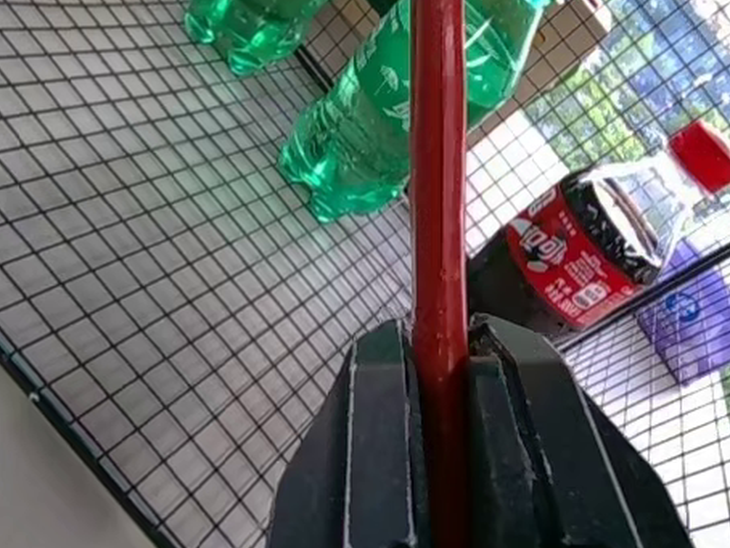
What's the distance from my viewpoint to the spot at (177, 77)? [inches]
It's 11.4 inches away.

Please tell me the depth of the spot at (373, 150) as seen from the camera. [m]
About 0.280 metres.

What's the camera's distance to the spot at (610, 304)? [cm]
Around 27.8 centimetres.

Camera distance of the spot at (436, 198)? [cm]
Approximately 8.8 centimetres.

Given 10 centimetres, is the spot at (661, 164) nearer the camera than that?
No

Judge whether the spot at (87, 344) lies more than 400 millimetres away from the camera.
No

